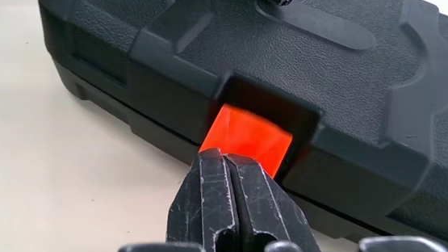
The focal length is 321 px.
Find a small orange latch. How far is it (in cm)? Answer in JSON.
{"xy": [249, 135], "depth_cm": 11.2}
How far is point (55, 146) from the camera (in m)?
0.16
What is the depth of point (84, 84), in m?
0.15
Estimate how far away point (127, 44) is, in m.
0.13
